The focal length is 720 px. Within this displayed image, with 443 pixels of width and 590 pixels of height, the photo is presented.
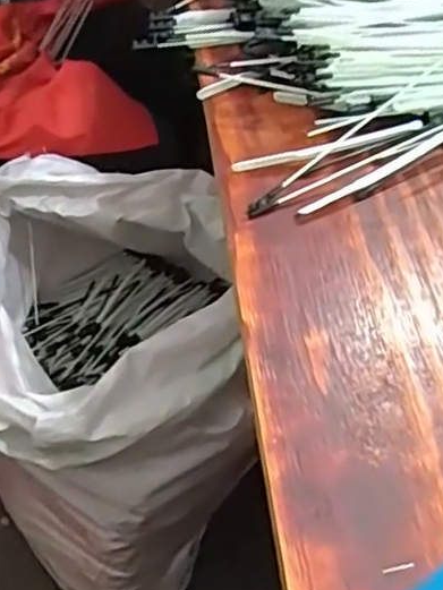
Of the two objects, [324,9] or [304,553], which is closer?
[304,553]

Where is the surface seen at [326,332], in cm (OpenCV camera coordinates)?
(6.4, 2.2, 46.0)

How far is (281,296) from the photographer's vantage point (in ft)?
1.539

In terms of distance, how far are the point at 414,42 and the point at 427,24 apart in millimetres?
25

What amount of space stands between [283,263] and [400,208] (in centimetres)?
9.9

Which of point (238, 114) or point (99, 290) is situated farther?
point (99, 290)

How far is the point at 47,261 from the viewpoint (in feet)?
3.206

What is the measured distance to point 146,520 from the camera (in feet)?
2.696

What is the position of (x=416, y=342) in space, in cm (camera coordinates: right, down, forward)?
(12.0, 2.9, 46.7)

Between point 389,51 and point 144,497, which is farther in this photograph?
point 144,497

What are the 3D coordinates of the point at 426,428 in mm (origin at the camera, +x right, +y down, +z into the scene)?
(115, 75, 430)

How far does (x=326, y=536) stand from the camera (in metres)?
0.387

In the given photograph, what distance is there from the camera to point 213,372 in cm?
76.6

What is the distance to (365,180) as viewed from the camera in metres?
0.520

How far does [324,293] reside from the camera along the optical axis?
475 millimetres

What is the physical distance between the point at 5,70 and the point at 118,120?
0.497 ft

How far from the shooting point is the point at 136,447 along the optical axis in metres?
0.766

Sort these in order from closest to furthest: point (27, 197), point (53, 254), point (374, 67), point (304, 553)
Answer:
point (304, 553)
point (374, 67)
point (27, 197)
point (53, 254)

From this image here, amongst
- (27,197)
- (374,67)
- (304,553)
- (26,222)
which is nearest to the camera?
(304,553)

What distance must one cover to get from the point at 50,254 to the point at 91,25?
1.052ft

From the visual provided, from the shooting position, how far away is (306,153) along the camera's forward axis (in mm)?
520

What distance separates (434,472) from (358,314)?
0.345 feet

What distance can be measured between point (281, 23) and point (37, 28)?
52.6 centimetres
